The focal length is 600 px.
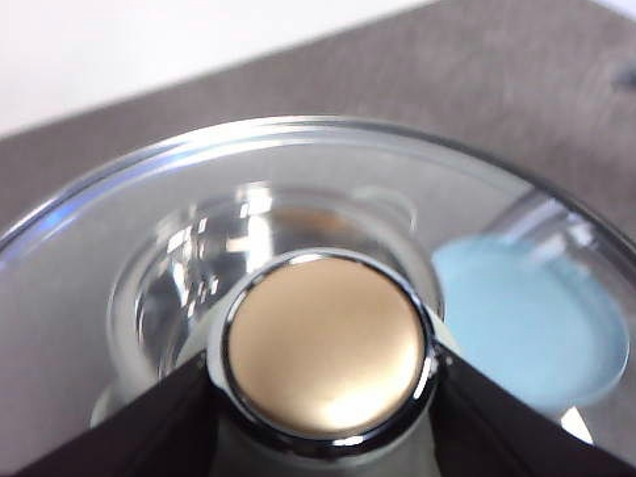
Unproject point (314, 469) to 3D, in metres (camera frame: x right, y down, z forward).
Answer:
(-0.001, 0.039, 0.100)

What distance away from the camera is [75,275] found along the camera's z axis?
523 mm

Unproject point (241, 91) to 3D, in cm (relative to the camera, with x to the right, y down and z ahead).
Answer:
(-10.9, -20.8, 84.6)

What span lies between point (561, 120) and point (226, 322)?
783 millimetres

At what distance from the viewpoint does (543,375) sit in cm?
52.8

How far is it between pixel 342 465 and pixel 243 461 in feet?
0.07

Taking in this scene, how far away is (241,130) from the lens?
20.7 centimetres

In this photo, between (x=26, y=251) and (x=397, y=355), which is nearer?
(x=397, y=355)

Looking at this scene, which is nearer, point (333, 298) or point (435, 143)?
point (333, 298)

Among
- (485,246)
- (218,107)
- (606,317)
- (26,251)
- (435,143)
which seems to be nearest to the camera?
(26,251)

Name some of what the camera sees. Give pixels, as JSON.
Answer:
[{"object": "lid", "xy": [92, 280]}]

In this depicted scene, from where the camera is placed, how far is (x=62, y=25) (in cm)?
72.5

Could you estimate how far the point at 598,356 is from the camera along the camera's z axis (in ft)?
1.76

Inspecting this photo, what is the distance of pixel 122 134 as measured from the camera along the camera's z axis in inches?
30.60

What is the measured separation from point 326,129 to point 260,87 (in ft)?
2.19

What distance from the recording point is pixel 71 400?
50.1cm

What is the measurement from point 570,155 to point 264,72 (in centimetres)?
43.9

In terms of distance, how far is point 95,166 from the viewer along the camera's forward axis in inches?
28.87
